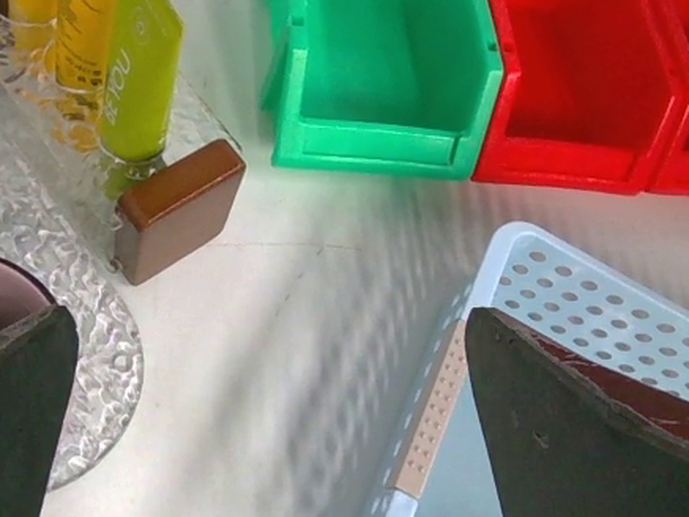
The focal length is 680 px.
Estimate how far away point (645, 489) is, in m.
0.077
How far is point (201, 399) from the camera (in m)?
0.340
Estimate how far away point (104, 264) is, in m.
0.355
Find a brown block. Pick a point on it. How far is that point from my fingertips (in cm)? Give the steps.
Where the fingertips would meet: at (268, 326), depth ≈ 14.9 cm
Brown block: at (175, 205), depth ≈ 29.4 cm
Ahead = object depth - fingertip depth = 29.4 - 14.9 = 14.5 cm
Right of the fingertips ≈ -4.2 cm
Down from the fingertips ≈ -3.3 cm
Total distance = √(ahead² + right² + down²) = √(14.5² + (-4.2)² + (-3.3)²) = 15.5 cm
